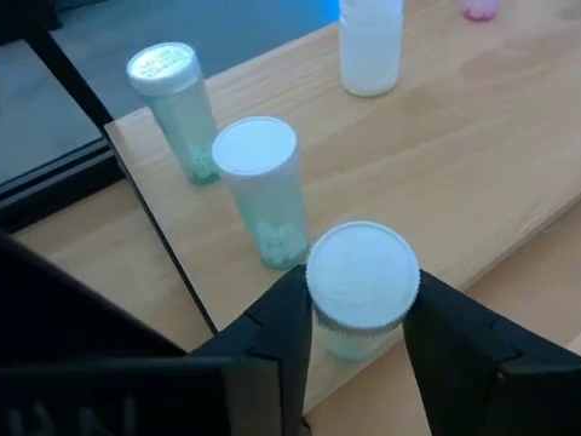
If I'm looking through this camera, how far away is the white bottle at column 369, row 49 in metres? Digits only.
0.204
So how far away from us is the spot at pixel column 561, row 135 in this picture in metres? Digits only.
0.187
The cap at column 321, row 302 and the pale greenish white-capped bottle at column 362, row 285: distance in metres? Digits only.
0.010
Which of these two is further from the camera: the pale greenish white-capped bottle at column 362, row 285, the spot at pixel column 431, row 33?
spot at pixel column 431, row 33
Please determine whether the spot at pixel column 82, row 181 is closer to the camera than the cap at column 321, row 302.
Nope
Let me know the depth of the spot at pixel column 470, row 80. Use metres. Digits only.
0.220
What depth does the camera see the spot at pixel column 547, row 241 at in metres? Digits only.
0.202
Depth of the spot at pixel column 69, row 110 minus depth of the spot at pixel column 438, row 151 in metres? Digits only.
1.640
